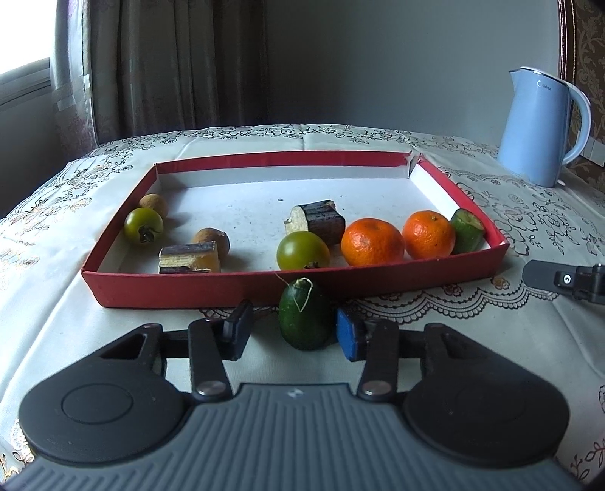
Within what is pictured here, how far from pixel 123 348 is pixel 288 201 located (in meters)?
0.219

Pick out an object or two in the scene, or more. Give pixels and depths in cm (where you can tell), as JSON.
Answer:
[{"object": "green tomato-like fruit", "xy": [303, 251], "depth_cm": 17.0}, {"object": "brown round fruit", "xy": [213, 236]}, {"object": "dark green oval fruit", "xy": [303, 317], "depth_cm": 13.5}, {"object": "red box", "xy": [182, 289], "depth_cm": 15.1}, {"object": "tablecloth", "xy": [114, 332]}, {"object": "dark-skinned chunk", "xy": [318, 221], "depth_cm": 19.8}]

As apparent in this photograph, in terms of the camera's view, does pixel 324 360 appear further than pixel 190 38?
No

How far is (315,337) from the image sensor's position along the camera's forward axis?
0.140 metres

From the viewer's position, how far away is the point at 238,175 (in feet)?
1.001

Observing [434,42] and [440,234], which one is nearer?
[440,234]

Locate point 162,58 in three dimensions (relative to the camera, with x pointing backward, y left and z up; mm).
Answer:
(-621, 382, 520)

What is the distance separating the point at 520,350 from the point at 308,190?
248 millimetres

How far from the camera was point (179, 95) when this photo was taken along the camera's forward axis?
733 millimetres

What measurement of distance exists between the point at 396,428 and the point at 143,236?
0.210 m

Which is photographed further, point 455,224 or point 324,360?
point 455,224

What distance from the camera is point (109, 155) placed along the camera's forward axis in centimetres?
43.4

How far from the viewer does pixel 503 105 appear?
0.749 metres

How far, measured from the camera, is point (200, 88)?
0.805m

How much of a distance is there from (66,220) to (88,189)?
0.292ft

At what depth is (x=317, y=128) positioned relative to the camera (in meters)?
0.538

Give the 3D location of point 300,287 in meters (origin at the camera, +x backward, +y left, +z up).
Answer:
(-0.136, -0.003, -0.024)

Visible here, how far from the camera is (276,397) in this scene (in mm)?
58
